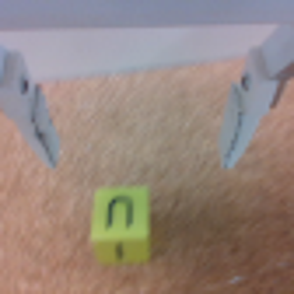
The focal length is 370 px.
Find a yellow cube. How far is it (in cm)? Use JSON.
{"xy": [120, 218], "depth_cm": 22.3}
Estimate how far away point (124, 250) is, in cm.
22.8
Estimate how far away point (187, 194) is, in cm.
27.1
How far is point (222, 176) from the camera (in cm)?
27.9
